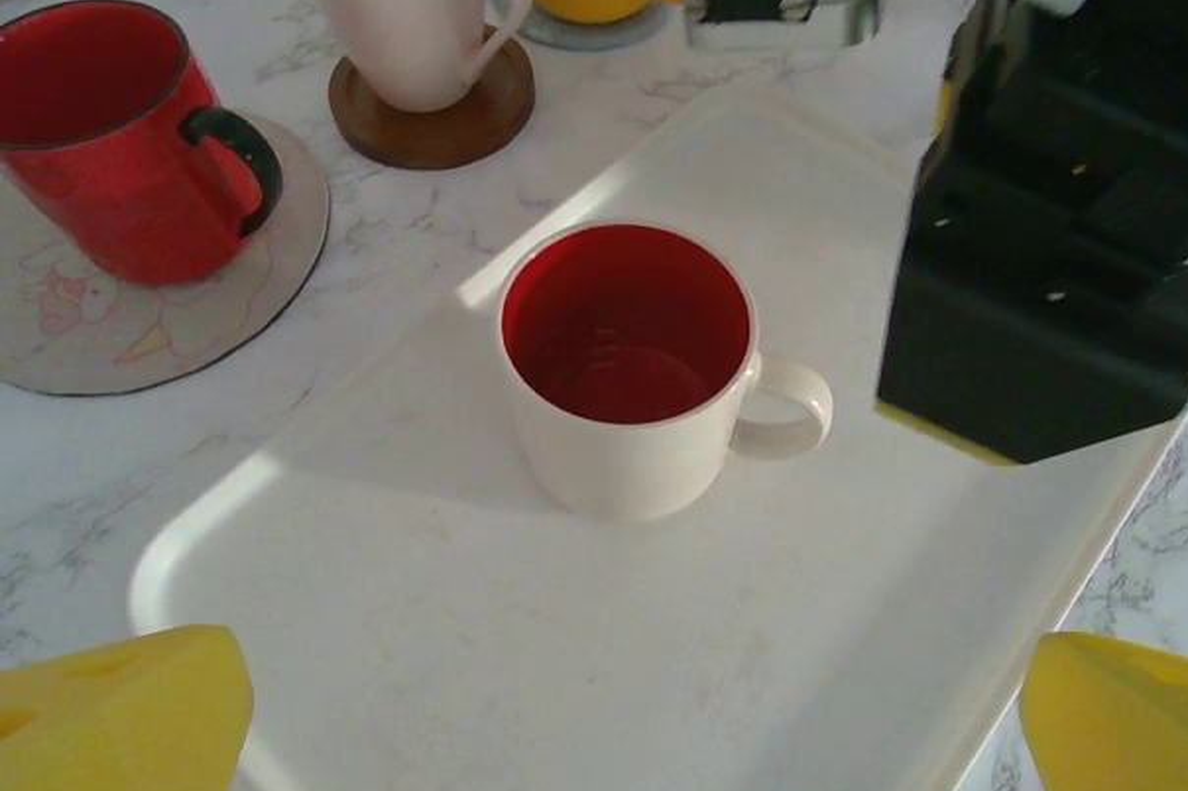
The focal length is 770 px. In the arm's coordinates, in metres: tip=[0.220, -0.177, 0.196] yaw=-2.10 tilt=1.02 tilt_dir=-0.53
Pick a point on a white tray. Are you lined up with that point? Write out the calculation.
White tray: pixel (593, 732)
Spot straight below the gripper: (628, 788)
Offset right in the image ~ -0.013 m
Offset up in the image ~ 0.018 m
Image right, in the arm's axes = (cos(yaw), sin(yaw)) = (cos(-2.10), sin(-2.10)) = (-0.505, -0.863)
Image up, in the arm's axes = (-sin(yaw), cos(yaw)) = (0.863, -0.505)
Move = offset right * image right + offset up * image up = -0.013 * (-0.505, -0.863) + 0.018 * (0.863, -0.505) = (0.022, 0.002) m
Target = tip + move = (0.220, -0.177) + (0.022, 0.002) = (0.242, -0.175) m
Length of the move = sqrt(0.022**2 + 0.002**2) = 0.022 m
Lined up (within 0.02 m)? 0.022 >= 0.02, so no
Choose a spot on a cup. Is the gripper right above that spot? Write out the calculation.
Cup: pixel (626, 366)
Spot straight below the gripper: (628, 788)
Offset right in the image ~ -0.004 m
Offset up in the image ~ 0.160 m
Image right, in the arm's axes = (cos(yaw), sin(yaw)) = (cos(-2.10), sin(-2.10)) = (-0.505, -0.863)
Image up, in the arm's axes = (-sin(yaw), cos(yaw)) = (0.863, -0.505)
Move = offset right * image right + offset up * image up = -0.004 * (-0.505, -0.863) + 0.160 * (0.863, -0.505) = (0.140, -0.077) m
Target = tip + move = (0.220, -0.177) + (0.140, -0.077) = (0.360, -0.254) m
Length of the move = sqrt(0.140**2 + (-0.077)**2) = 0.160 m
Lined up (within 0.02 m)? 0.160 >= 0.02, so no
